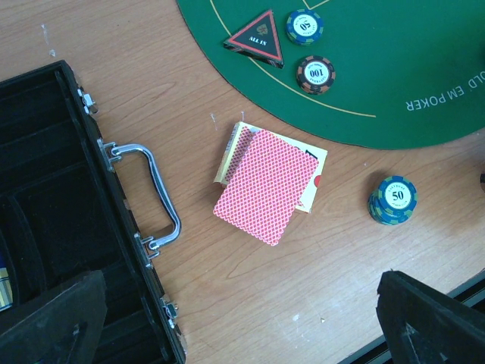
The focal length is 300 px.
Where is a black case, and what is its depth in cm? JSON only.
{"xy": [45, 190], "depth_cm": 28.1}
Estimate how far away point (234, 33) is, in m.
0.325
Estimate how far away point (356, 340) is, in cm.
28.7
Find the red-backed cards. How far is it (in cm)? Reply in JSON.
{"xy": [265, 186], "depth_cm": 27.0}
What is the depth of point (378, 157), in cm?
31.5
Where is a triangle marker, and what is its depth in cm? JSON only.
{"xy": [255, 36], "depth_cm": 31.4}
